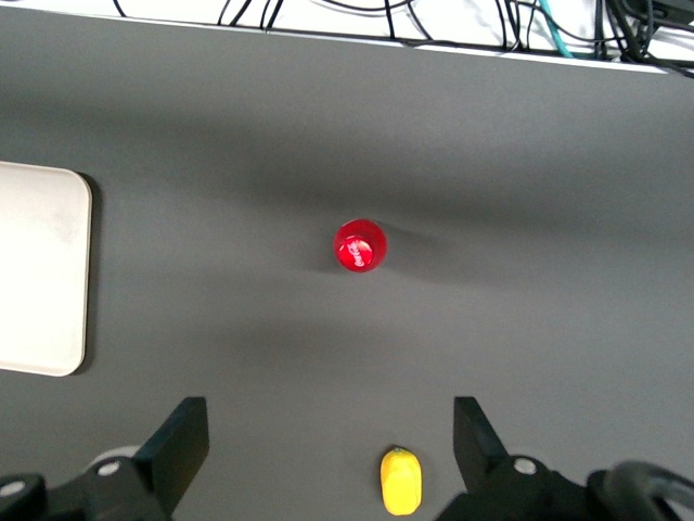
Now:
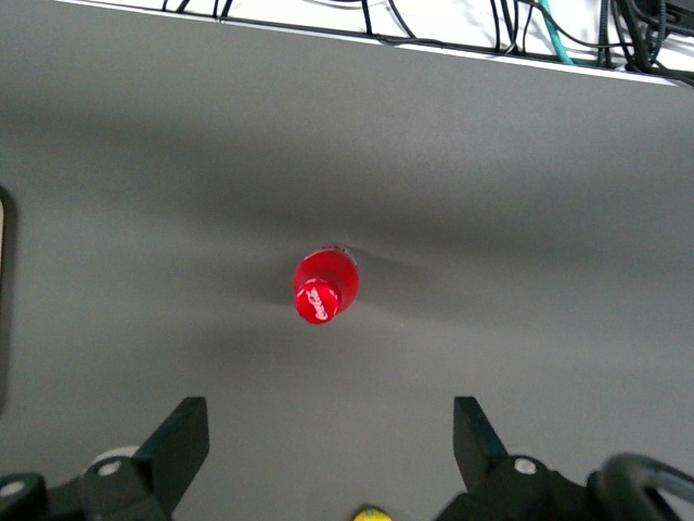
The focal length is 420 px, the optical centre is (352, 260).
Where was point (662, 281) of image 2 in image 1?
[655, 248]
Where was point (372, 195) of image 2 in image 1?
[396, 177]
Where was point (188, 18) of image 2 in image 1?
[239, 31]
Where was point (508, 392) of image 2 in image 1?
[517, 347]
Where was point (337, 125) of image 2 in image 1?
[366, 117]
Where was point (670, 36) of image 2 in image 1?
[660, 29]
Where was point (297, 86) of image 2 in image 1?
[331, 84]
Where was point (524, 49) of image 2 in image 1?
[528, 45]
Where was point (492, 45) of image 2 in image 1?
[500, 43]
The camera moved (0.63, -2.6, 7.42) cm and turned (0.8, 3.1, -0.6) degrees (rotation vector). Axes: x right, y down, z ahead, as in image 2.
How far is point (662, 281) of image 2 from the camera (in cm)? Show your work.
Match in image 1: (655, 248)
Lens distortion: small
With the camera's turn undone = (655, 248) rotated by (-0.8, -3.1, 0.6) degrees = (622, 257)
Shift in x = 622 − 662 = -40 px
Pixels from centre = 622 − 352 = 270 px
Depth = (focal length × move right − pixels from centre × move ahead) ÷ shift = (420 × 0.63 − 270 × 7.42) ÷ (-40) = (264.6 − 2003.4) ÷ (-40) = -1738.8 ÷ (-40) = 43.5 cm
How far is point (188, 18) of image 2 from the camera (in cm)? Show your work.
Match in image 1: (239, 31)
Lens distortion: small
With the camera's turn undone = (239, 31) rotated by (-0.8, -3.1, 0.6) degrees = (218, 34)
Shift in x = 218 − 188 = 30 px
Pixels from centre = 218 − 352 = -134 px
Depth = (focal length × move right − pixels from centre × move ahead) ÷ shift = (420 × 0.63 − (-134) × 7.42) ÷ 30 = (264.6 − (-994.28)) ÷ 30 = 1258.88 ÷ 30 = 42.0 cm
